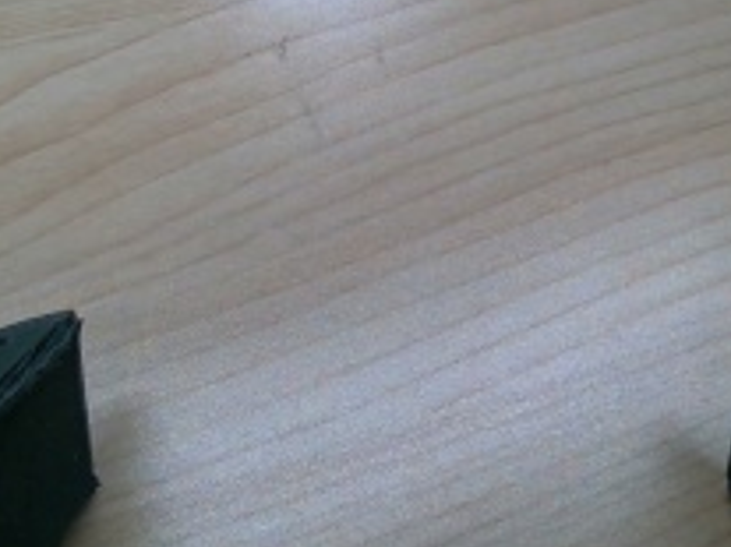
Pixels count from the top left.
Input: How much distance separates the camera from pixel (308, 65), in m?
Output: 0.136
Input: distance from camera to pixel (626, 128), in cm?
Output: 13.1
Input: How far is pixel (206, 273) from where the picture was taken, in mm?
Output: 115
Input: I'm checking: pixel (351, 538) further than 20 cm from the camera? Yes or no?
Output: no
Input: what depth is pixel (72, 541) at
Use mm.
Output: 95
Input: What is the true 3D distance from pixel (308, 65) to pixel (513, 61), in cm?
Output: 3.6
